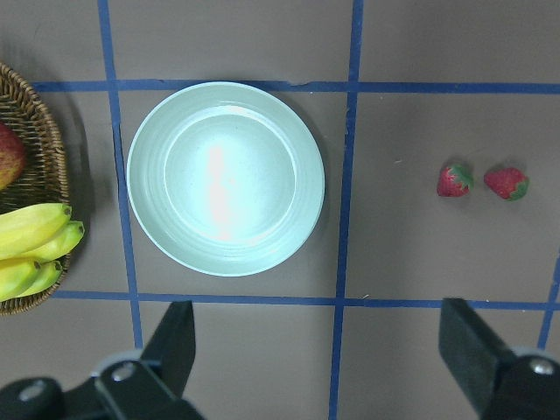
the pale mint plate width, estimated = 196 mm
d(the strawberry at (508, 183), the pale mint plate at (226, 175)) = 277 mm
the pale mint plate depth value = 422 mm
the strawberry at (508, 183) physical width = 33 mm
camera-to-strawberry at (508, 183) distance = 392 mm
